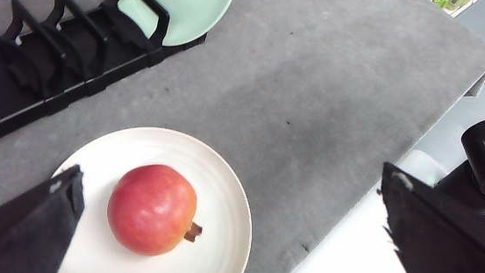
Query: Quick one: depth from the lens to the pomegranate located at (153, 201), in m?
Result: 0.343 metres.
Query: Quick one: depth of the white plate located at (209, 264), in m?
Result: 0.386 metres.
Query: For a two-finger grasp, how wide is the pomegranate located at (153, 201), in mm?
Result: 77 millimetres.
